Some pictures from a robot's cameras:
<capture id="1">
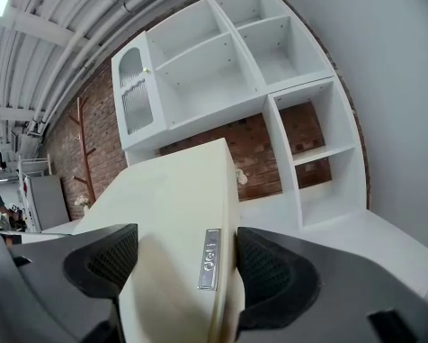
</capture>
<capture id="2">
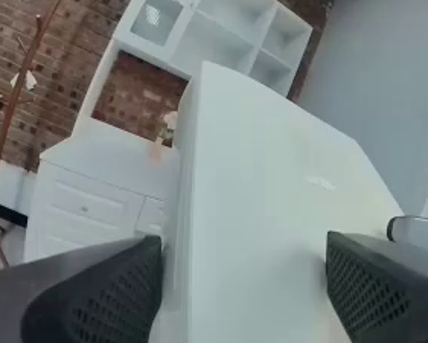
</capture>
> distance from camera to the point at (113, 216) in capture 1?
approx. 11.1 cm
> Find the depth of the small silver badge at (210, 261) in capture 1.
approx. 6.8 cm
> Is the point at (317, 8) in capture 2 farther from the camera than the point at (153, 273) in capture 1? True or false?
true
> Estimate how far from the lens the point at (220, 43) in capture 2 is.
approx. 128.4 cm
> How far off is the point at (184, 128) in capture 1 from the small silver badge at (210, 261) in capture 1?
approx. 57.0 cm
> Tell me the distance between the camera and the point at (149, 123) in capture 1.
approx. 54.0 cm
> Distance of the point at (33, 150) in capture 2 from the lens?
approx. 125.5 cm
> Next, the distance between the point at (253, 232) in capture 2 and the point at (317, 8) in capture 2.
approx. 206.2 cm
